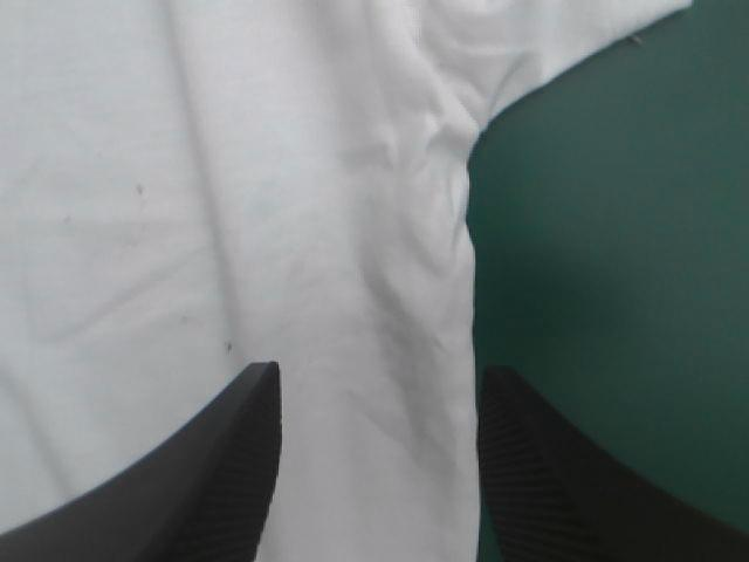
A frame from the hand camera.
Which side should I shove the T-shirt at pixel (x=235, y=178) from, left or right, so it slides out of the frame across the closer side edge? -> right
Which half of the picture would contain the part of the T-shirt at pixel (x=235, y=178), right or left, after a flip that keeps the left and right edges where they are? -> left
Would tapping the sleeve at pixel (x=495, y=49) from the left move it closer to the middle of the image? -> no
